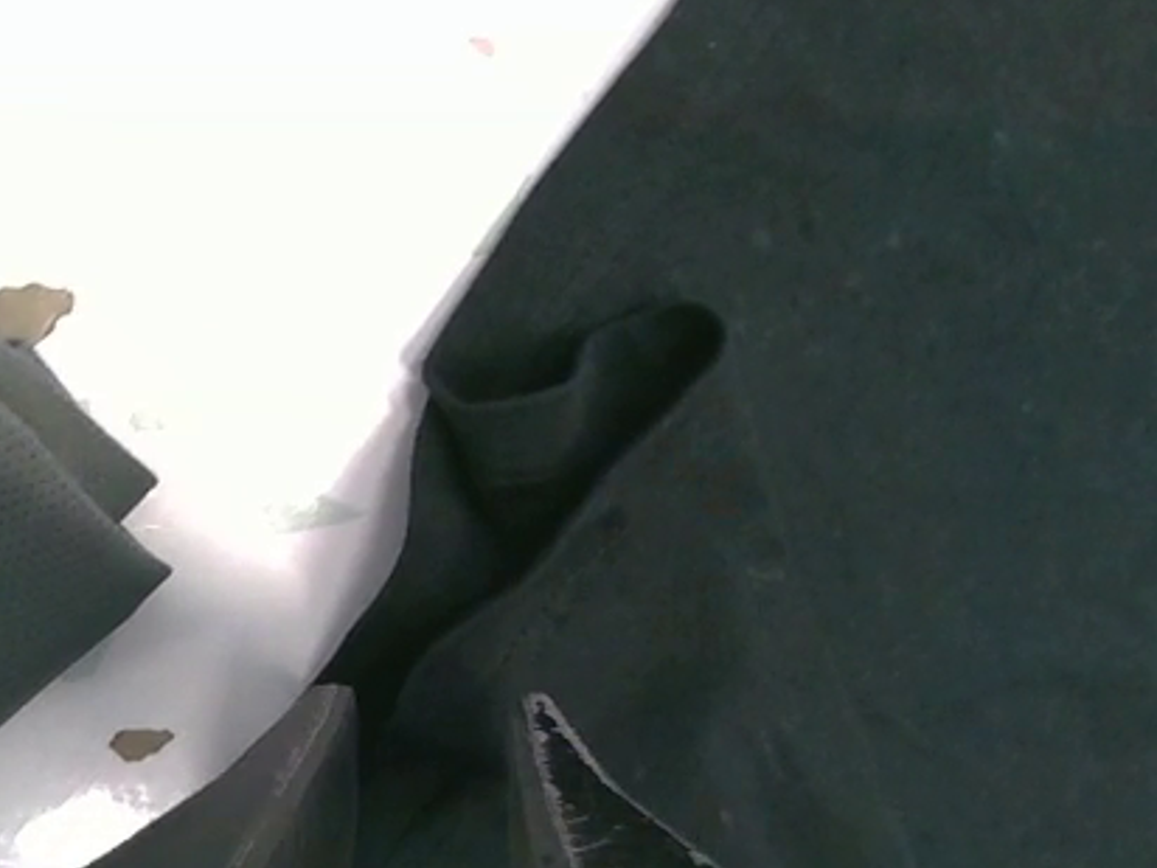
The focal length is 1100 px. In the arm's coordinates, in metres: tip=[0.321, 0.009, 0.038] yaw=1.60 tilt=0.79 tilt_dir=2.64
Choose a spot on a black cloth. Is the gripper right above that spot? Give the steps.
Black cloth: at (894, 453)
Spot straight below the gripper: (356, 661)
Gap right in the image ≈ 0.115 m
Gap up in the image ≈ 0.028 m
Image right, in the arm's axes = (cos(yaw), sin(yaw)) = (cos(1.60), sin(1.60)) = (-0.029, 1.000)
Image up, in the arm's axes = (-sin(yaw), cos(yaw)) = (-1.000, -0.029)
Move = gap right * image right + gap up * image up = 0.115 * (-0.029, 1.000) + 0.028 * (-1.000, -0.029) = (-0.031, 0.114) m
Target = tip + move = (0.321, 0.009) + (-0.031, 0.114) = (0.290, 0.123) m
Distance to move = sqrt((-0.031)^2 + 0.114^2) = 0.118 m
Lined up (within 0.02 m)? 0.118 >= 0.02, so no
